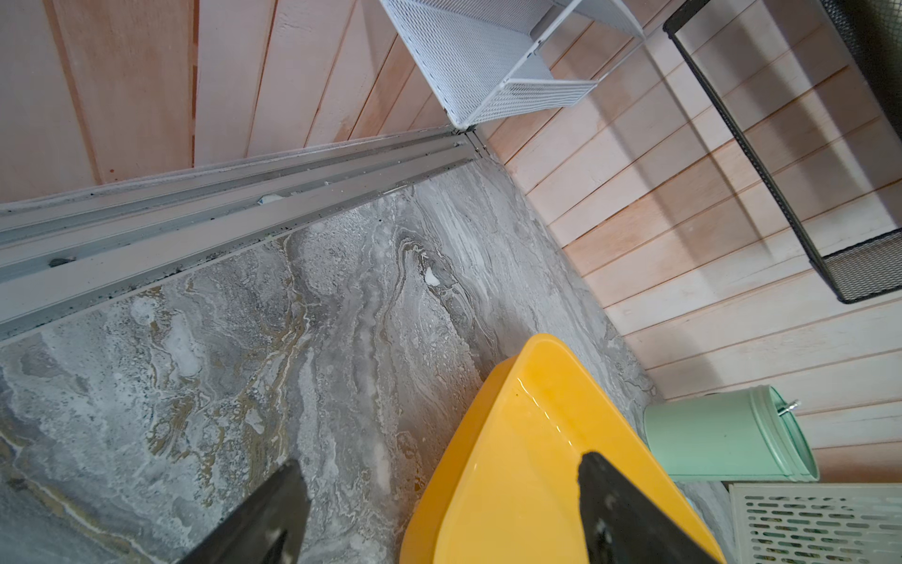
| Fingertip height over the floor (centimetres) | 16.1 |
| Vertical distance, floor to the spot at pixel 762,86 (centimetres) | 29.7 |
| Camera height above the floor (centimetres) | 24.9 |
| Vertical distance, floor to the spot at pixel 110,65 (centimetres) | 5.3 |
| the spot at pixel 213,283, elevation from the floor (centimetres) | 0.0 |
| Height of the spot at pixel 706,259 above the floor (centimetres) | 15.6 |
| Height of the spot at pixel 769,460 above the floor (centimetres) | 12.6 |
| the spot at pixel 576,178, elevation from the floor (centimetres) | 7.4 |
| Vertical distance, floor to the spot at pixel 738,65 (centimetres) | 29.1 |
